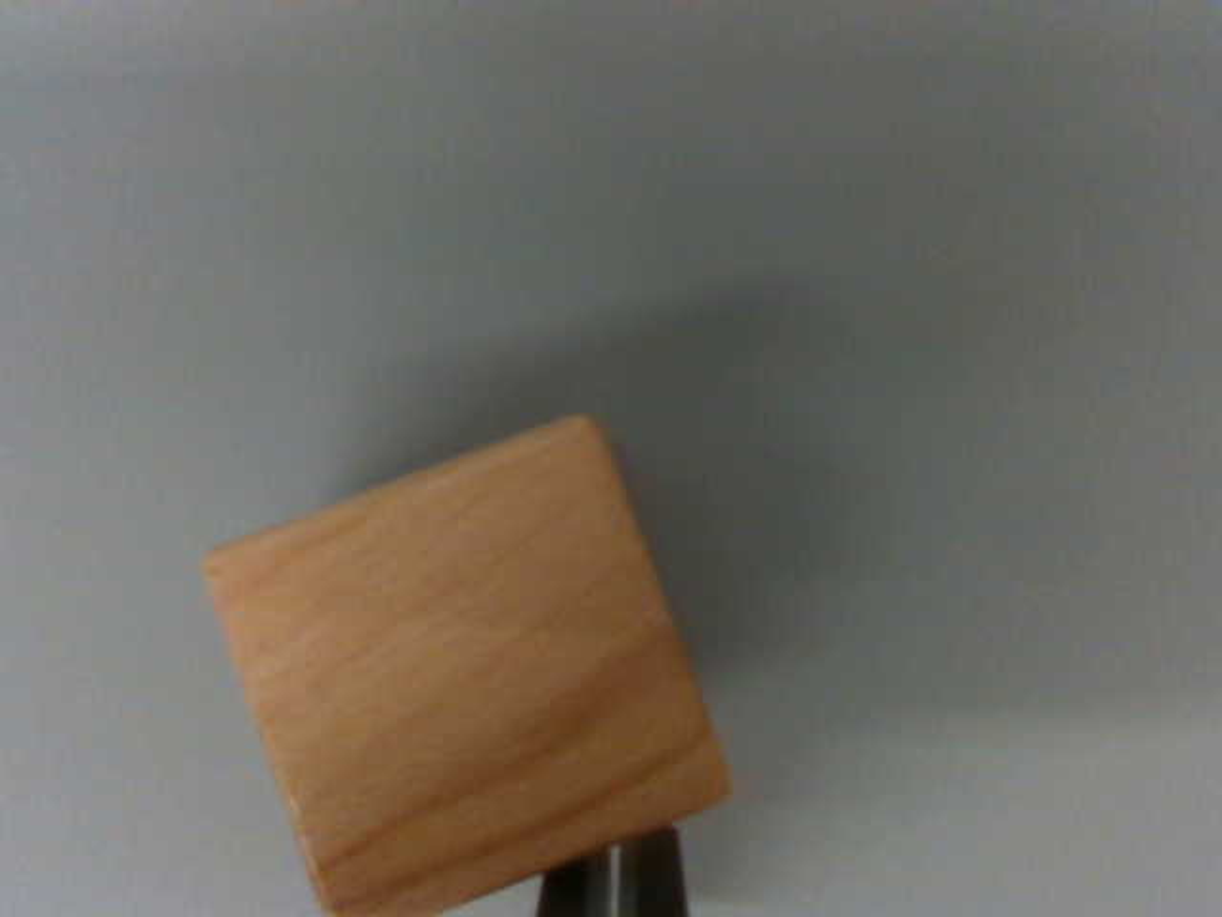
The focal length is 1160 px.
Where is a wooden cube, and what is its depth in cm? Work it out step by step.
Pixel: (472, 692)
Edge pixels: (266, 752), (666, 604)
Span in the image = √((666 - 266)² + (752 - 604)²) = 427 px
Physical span ≈ 4.2 cm
Depth = focal length × physical span / span in the image = 1160 × 4.2 / 427 = 11.4 cm
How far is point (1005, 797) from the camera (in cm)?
16.3
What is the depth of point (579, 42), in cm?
16.0
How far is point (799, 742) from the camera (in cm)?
16.3
